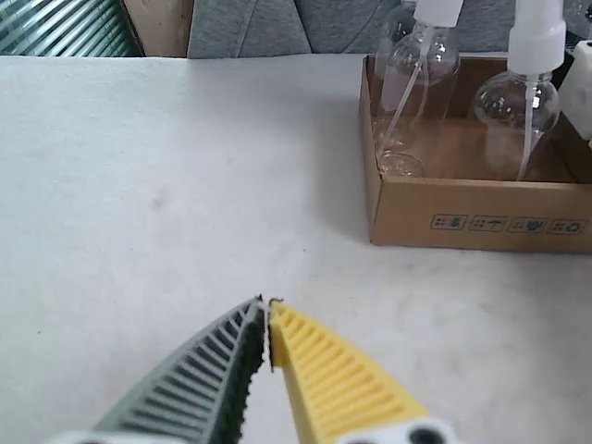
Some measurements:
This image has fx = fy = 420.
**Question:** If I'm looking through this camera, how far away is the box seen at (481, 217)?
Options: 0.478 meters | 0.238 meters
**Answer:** 0.238 meters

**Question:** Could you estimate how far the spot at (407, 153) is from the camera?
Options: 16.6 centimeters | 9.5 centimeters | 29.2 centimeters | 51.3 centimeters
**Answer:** 29.2 centimeters

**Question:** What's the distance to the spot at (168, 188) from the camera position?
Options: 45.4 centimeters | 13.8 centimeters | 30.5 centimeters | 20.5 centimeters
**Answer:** 30.5 centimeters

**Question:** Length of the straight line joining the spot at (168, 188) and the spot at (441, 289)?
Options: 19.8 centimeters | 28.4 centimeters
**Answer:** 19.8 centimeters

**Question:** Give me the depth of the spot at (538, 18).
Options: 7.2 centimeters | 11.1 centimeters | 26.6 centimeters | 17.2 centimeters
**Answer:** 17.2 centimeters

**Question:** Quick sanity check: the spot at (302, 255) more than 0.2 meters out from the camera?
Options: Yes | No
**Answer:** Yes

